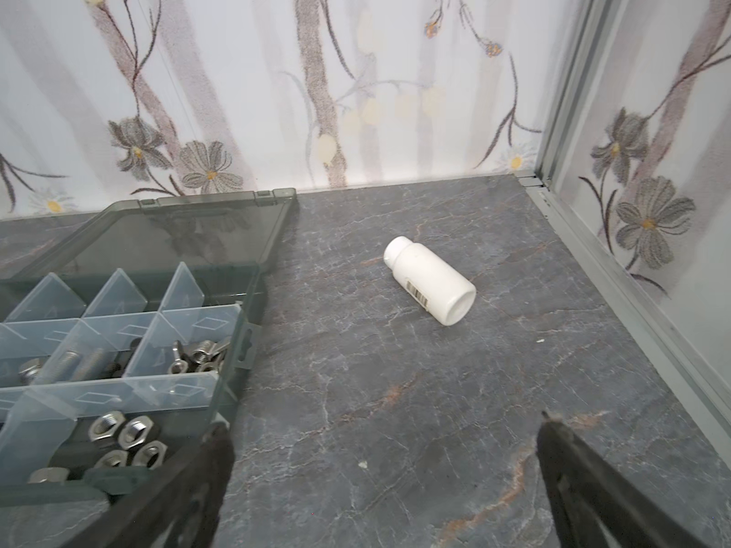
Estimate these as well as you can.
### What's the range from the camera to the spot at column 712, row 395?
Approx. 11.1 in

### What depth would a depth sensor at the camera report for the spot at column 50, row 227?
Approx. 21.3 in

### How distant is the spot at column 166, row 523 from the spot at column 513, row 153?
Approx. 23.4 in

